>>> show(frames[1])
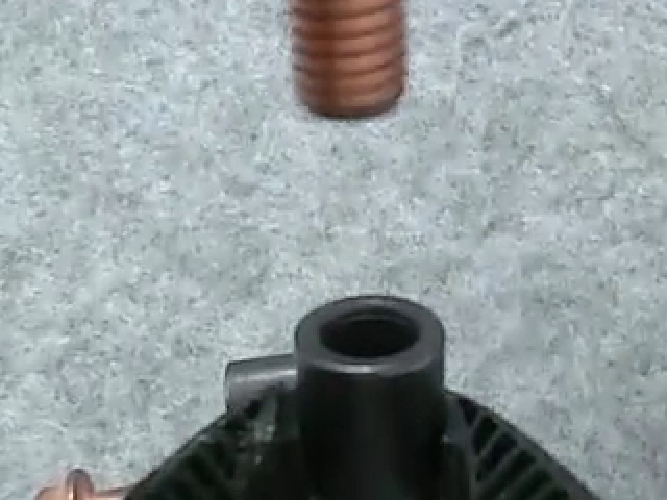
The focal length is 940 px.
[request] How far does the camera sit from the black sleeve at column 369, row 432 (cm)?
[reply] approximately 12.0 centimetres
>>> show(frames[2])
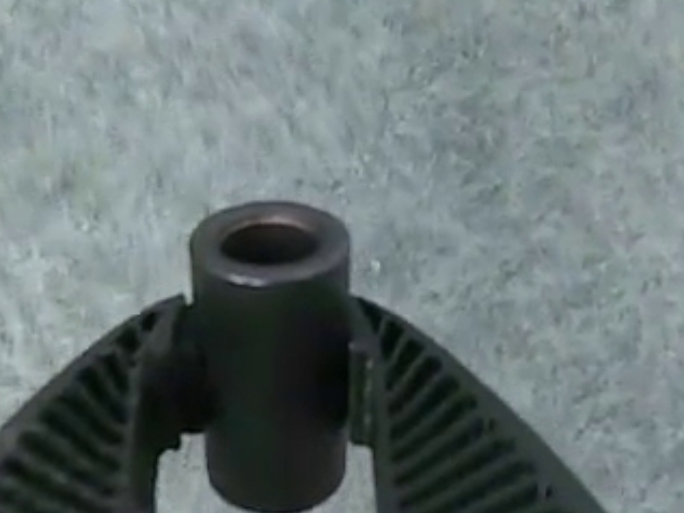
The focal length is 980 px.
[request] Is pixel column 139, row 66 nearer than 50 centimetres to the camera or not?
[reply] yep
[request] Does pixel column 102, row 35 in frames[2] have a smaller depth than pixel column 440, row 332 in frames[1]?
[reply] nope
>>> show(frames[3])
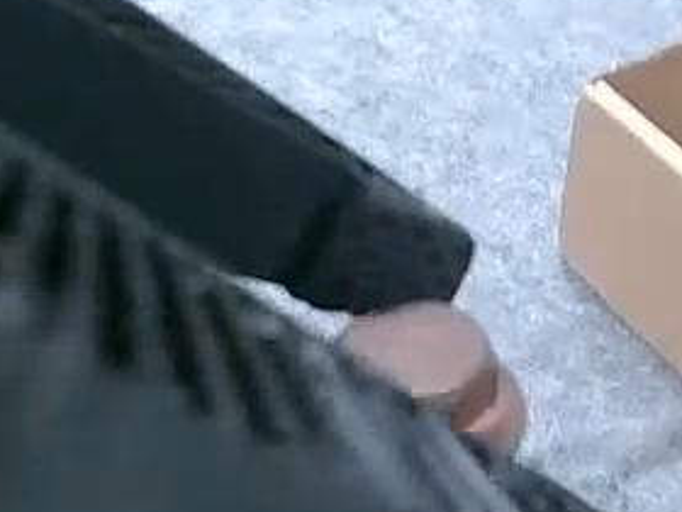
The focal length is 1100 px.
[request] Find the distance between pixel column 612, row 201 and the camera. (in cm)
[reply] approximately 30.3 centimetres
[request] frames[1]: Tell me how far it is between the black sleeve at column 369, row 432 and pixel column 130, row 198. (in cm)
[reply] approximately 16.4 centimetres
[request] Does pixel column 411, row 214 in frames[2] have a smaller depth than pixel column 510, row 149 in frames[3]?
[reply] yep
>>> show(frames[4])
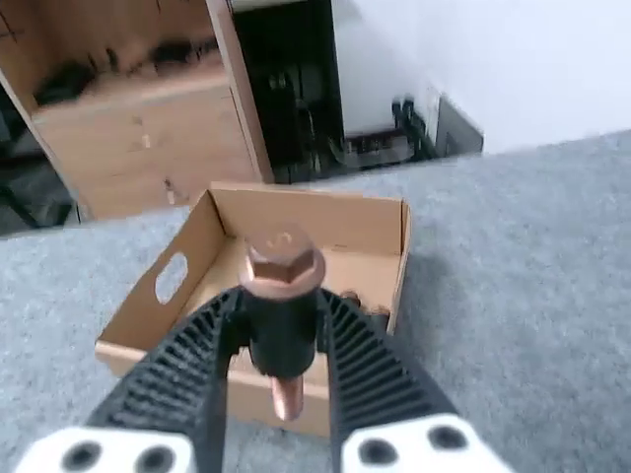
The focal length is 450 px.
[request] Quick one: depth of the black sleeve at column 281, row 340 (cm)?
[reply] approximately 12.2 centimetres
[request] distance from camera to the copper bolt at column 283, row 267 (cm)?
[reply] approximately 11.0 centimetres
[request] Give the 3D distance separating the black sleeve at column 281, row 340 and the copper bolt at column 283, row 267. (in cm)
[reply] approximately 2.4 centimetres
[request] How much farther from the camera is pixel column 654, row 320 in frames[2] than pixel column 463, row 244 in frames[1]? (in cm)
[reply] 3.9 centimetres
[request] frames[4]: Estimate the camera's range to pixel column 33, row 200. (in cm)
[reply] approximately 176.1 centimetres
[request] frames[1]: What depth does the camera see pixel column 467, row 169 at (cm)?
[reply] approximately 25.1 centimetres
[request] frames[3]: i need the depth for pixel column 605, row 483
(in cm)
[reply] approximately 28.2 centimetres
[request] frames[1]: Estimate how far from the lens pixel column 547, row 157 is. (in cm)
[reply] approximately 24.7 centimetres
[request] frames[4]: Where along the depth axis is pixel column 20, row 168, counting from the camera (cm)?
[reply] approximately 192.3 centimetres
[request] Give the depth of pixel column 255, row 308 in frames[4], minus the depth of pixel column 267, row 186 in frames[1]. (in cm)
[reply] -14.5 centimetres
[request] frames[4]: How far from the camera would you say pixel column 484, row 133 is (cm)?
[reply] approximately 104.6 centimetres
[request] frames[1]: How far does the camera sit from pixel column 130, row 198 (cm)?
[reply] approximately 26.8 centimetres
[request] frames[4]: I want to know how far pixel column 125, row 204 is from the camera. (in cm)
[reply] approximately 131.8 centimetres
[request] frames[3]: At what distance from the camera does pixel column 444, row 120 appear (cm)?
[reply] approximately 38.7 centimetres
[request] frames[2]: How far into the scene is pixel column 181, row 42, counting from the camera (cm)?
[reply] approximately 26.2 centimetres
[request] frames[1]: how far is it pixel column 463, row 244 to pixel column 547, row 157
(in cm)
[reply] approximately 3.4 centimetres
